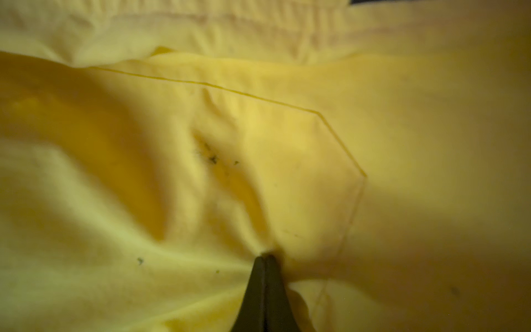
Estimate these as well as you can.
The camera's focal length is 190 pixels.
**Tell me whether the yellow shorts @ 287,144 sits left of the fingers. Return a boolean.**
false

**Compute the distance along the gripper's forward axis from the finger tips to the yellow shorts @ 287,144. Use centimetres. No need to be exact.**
2

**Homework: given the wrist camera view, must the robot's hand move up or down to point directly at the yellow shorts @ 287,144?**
up

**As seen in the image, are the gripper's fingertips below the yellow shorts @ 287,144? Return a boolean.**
true

